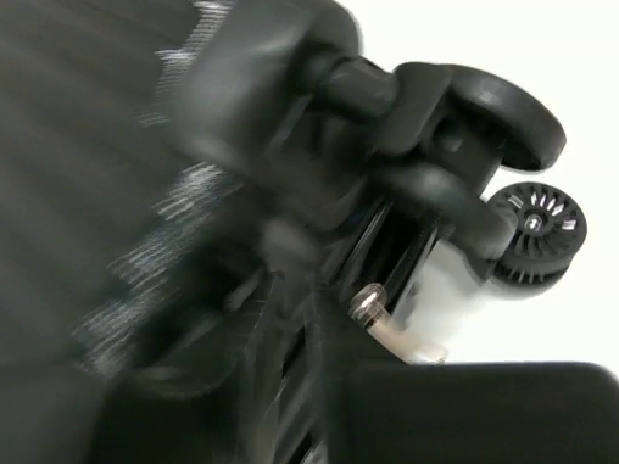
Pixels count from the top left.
(1) Is pixel 572,308 at less than 8 inches from the camera?
Solution: No.
(2) Is pixel 464,138 at less than 3 inches from the camera?
Solution: No.
(3) Is pixel 260,52 at less than 9 inches from the camera?
Solution: Yes.
(4) Is pixel 304,118 at less than 2 inches from the camera?
Solution: No.
(5) Is pixel 592,166 at less than 5 inches from the camera?
Solution: No.
